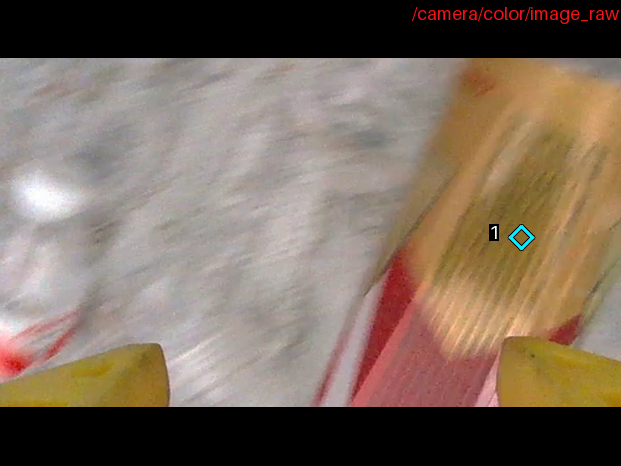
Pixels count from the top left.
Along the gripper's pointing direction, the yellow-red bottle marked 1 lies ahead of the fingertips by 1.8 inches.
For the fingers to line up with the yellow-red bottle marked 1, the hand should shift 2.0 inches to the right.
